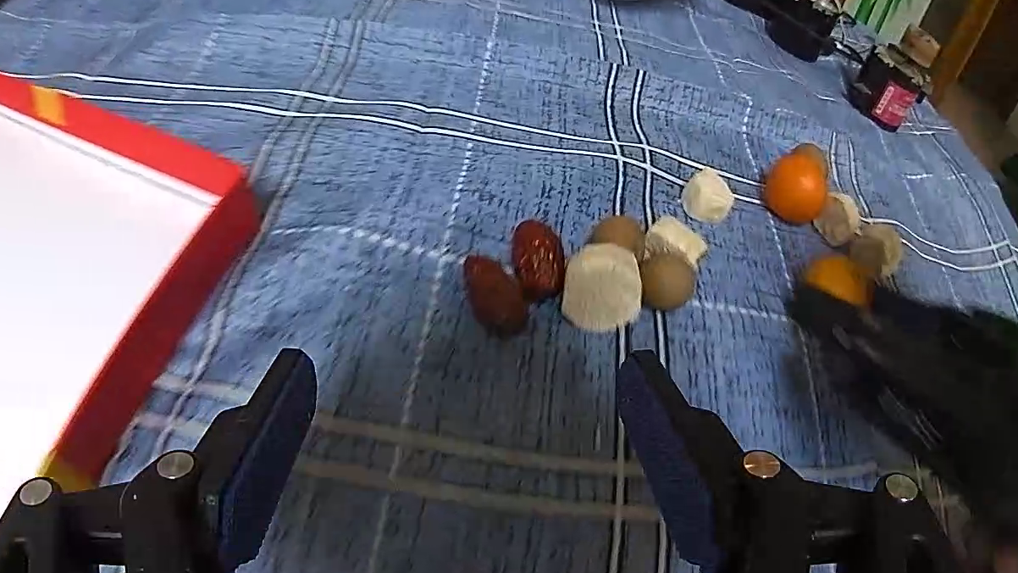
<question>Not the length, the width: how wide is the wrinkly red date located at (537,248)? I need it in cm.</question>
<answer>~1.9 cm</answer>
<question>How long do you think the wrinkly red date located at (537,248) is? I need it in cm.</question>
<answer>~3.0 cm</answer>
